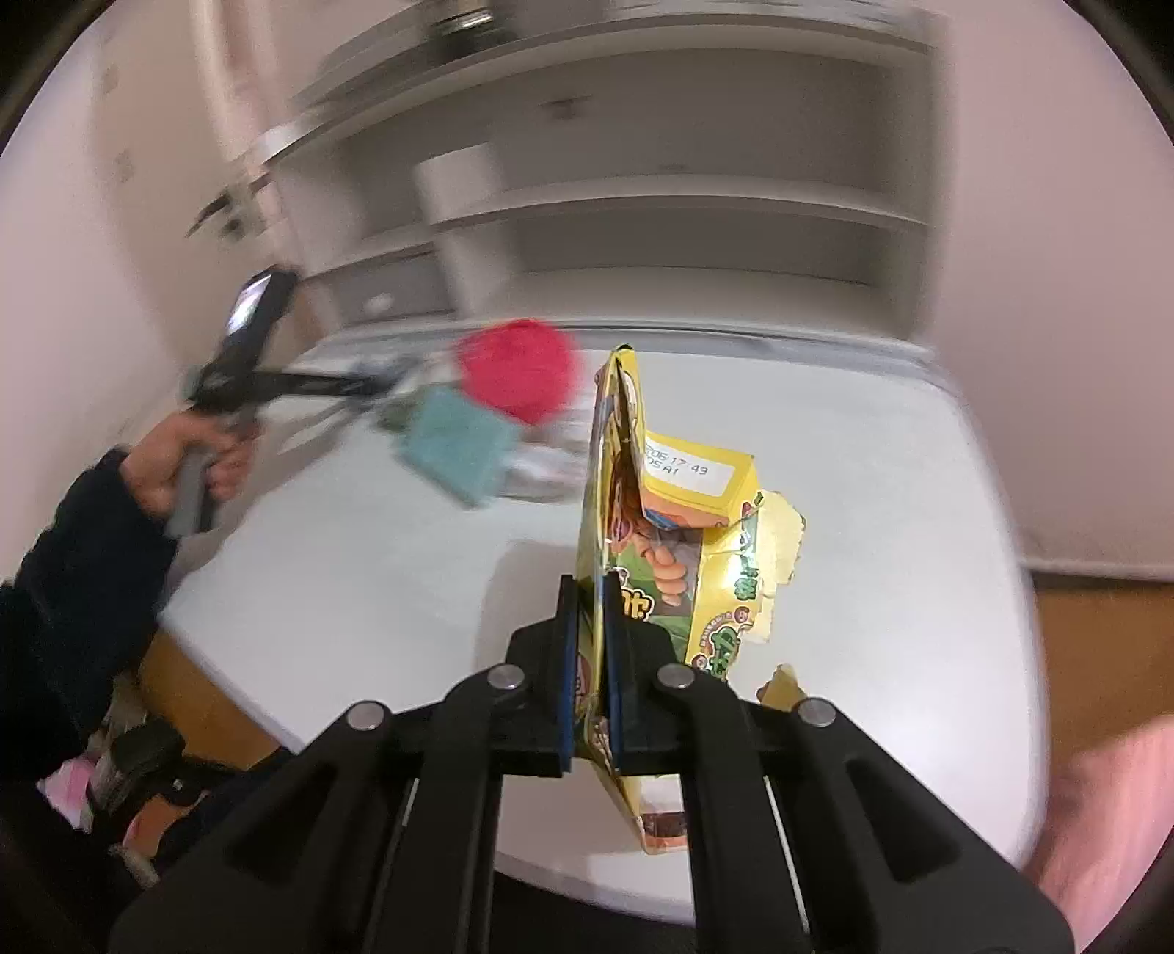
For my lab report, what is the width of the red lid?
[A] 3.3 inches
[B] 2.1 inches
A
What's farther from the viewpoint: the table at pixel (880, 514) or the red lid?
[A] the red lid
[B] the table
A
